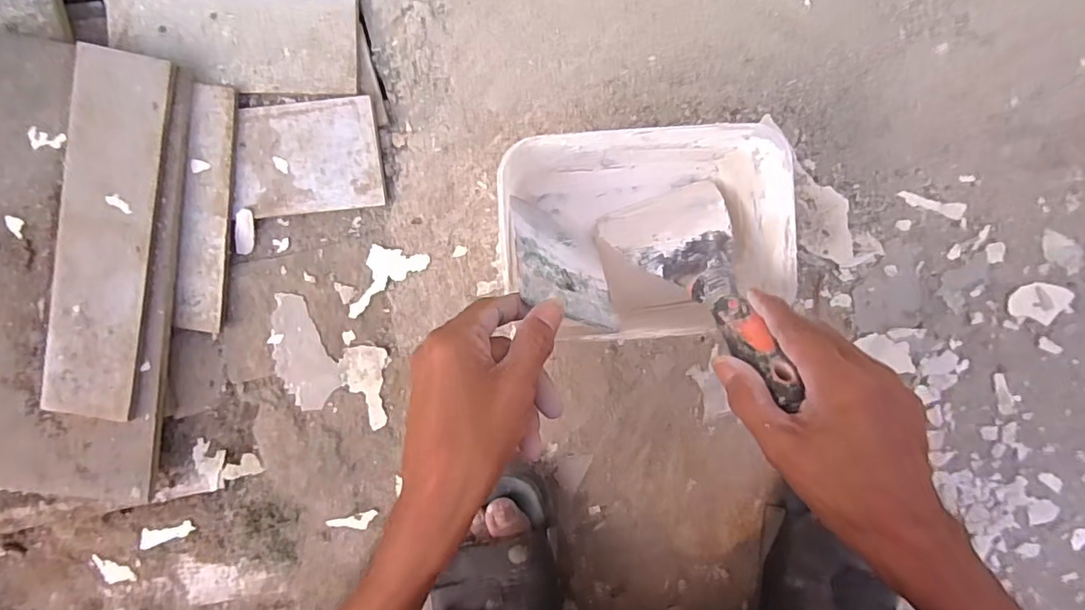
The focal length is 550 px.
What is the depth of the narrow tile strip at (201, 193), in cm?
44.3
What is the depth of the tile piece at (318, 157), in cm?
44.6
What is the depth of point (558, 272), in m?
0.39
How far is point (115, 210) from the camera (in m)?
0.42
